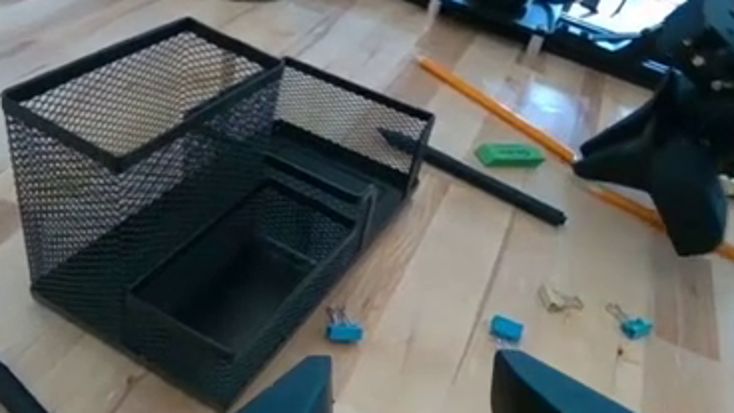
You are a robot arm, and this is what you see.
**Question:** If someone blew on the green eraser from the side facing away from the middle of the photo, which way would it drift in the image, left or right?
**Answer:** left

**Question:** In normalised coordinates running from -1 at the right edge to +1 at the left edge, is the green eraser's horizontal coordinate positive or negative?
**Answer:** negative

